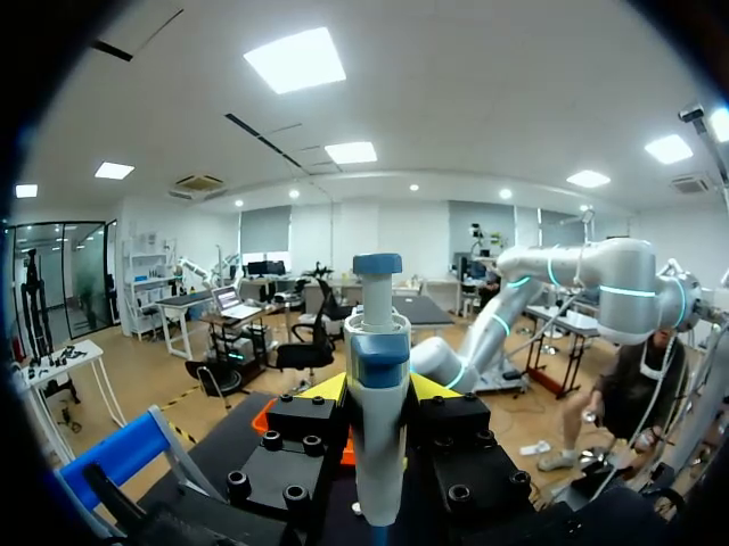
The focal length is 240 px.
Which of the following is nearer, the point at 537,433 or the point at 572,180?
the point at 537,433

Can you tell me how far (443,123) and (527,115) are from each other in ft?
2.93

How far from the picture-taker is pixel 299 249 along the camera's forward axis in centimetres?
538.1

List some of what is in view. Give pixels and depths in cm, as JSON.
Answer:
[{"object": "pipette", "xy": [376, 377], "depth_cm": 8.4}]

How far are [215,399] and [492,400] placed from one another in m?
2.54

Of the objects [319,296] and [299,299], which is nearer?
[299,299]

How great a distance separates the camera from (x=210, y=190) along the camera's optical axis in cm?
347.0

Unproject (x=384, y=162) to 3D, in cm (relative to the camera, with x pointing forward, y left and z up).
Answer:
(324.2, -10.9, 181.6)

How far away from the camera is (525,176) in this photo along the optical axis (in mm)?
3168

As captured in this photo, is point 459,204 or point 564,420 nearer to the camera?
point 564,420

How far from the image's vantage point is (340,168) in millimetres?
3463

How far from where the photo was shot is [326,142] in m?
2.52

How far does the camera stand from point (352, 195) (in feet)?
15.56

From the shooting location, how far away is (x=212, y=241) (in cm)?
474.4

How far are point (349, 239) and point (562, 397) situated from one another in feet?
15.69

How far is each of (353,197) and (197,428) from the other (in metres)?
4.98

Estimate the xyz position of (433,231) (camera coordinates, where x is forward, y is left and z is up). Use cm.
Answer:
(510.6, -123.1, 117.3)

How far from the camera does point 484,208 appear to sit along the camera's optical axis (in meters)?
4.99
